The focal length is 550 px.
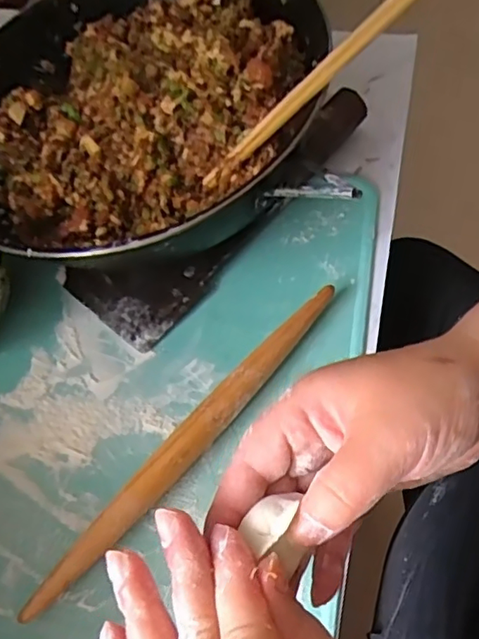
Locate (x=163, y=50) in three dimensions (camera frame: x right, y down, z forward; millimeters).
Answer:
(-51, -202, 512)

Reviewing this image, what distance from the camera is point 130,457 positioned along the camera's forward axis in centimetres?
43.0

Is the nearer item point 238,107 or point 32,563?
point 32,563

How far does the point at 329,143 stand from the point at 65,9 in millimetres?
261

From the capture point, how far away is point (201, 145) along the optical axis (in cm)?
45.2

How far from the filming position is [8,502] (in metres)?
0.429

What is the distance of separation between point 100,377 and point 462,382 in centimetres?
34.1

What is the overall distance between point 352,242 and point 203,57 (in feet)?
0.570

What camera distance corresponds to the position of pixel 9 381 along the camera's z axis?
0.486 metres

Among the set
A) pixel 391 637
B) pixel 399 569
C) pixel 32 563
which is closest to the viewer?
pixel 391 637

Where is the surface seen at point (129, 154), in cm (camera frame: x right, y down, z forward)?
(-7.5, -11.4, 47.1)

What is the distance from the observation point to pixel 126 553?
0.190m

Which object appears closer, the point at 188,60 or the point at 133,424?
the point at 133,424

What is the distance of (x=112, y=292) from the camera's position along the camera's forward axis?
0.510 meters

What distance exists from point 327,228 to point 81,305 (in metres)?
0.221

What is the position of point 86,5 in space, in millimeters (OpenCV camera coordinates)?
(-126, -268, 604)

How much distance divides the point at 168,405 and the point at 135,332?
7.1 centimetres

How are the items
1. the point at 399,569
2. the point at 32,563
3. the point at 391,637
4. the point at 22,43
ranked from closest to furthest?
the point at 391,637, the point at 399,569, the point at 32,563, the point at 22,43

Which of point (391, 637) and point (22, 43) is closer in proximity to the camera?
point (391, 637)

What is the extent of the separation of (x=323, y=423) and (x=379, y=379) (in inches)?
1.06

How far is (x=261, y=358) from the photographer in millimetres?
427

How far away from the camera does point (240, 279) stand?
0.492 meters

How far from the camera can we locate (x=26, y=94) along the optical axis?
20.88 inches
